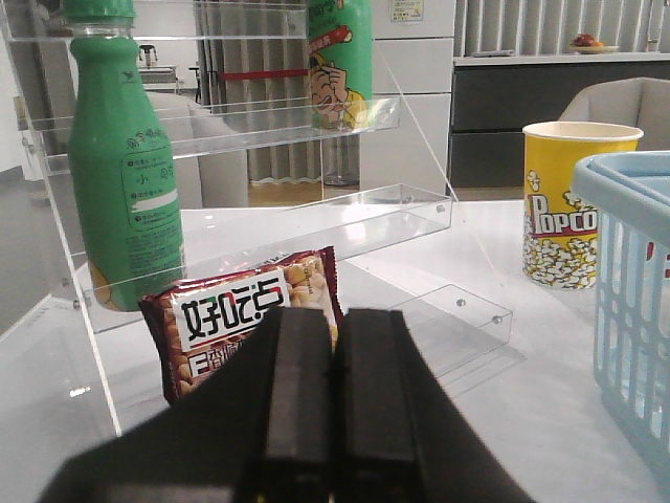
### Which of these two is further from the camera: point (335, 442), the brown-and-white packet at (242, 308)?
The brown-and-white packet at (242, 308) is the more distant one.

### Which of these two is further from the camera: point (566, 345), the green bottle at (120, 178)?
Point (566, 345) is the more distant one.

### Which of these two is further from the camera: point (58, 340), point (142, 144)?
Point (58, 340) is the more distant one.

